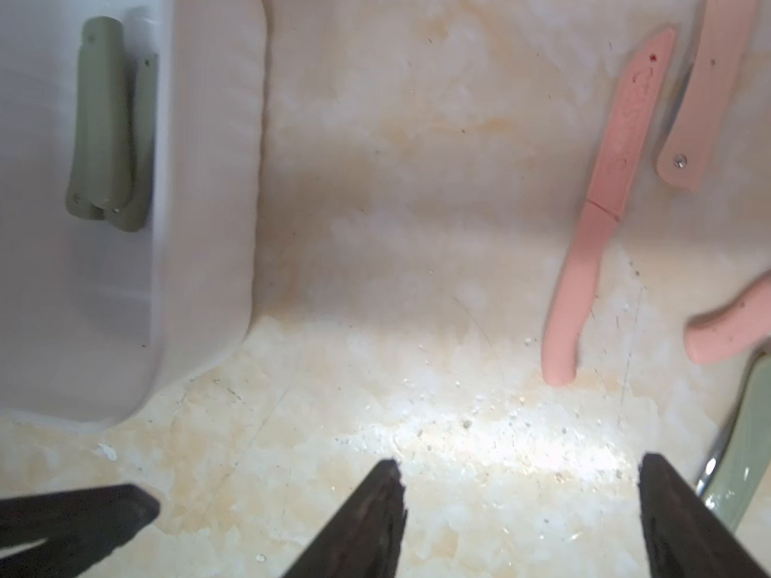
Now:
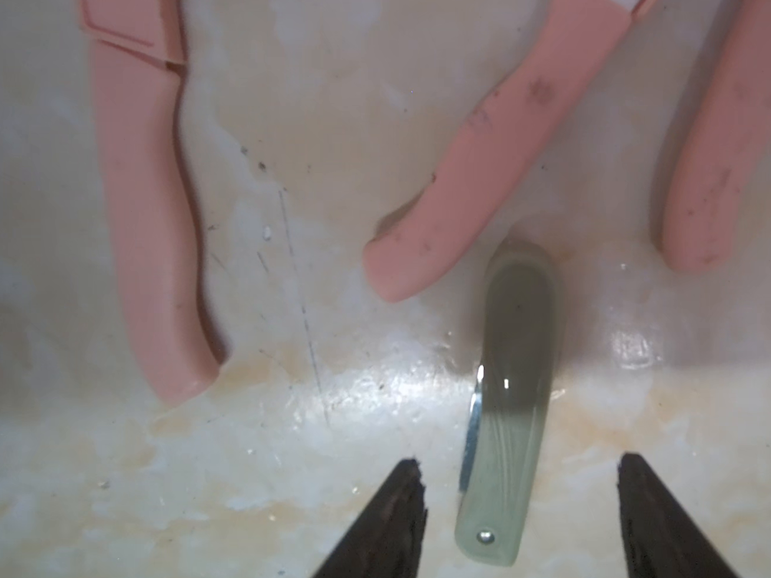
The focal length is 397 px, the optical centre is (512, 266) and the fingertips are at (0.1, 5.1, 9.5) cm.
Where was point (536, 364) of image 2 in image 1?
[770, 426]
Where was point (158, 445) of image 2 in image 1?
[509, 409]
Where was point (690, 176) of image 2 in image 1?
out of view
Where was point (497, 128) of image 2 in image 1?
out of view
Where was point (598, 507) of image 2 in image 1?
out of view
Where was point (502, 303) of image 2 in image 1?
[762, 382]
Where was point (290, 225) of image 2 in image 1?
[640, 306]
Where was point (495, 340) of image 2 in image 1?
[748, 403]
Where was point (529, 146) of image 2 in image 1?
out of view
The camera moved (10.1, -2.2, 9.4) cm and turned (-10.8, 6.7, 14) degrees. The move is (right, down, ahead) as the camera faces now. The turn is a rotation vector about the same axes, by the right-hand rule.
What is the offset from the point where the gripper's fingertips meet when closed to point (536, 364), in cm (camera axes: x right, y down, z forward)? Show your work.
Same point in image 1: (770, 426)
Lens distortion: small
Without the rotation = (770, 426) rotated by (10.8, -6.7, -14) degrees = (719, 284)
Parallax in x = 719 - 536 = 183 px
Pixels from centre = 719 - 512 = 207 px
Depth = (focal length * move right - pixels from centre * move ahead) / parallax = (397 * 10.1 - 207 * 9.4) / 183 = (4009.7 - 1945.8) / 183 = 2063.9 / 183 = 11.3 cm
Right of the camera ~ 0.7 cm
Down from the camera ~ 2.6 cm
Offset = (right, down, depth) - fingertips = (0.7, 2.6, 11.3) - (0.1, 5.1, 9.5) = (0.6, -2.5, 1.8) cm
Between the fingers? no
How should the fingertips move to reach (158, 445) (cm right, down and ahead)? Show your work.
Same point in image 1: (509, 409)
Lens distortion: small
Without the rotation = (509, 409) rotated by (10.8, -6.7, -14) degrees = (488, 332)
Parallax in x = 488 - 158 = 330 px
Pixels from centre = 488 - 512 = -24 px
Depth = (focal length * move right - pixels from centre * move ahead) / parallax = (397 * 10.1 - (-24) * 9.4) / 330 = (4009.7 - (-225.6)) / 330 = 4235.3 / 330 = 12.8 cm
Right of the camera ~ -11.5 cm
Down from the camera ~ 5.4 cm
Offset = (right, down, depth) - fingertips = (-11.5, 5.4, 12.8) - (0.1, 5.1, 9.5) = (-11.6, 0.3, 3.3) cm
Between the fingers? no
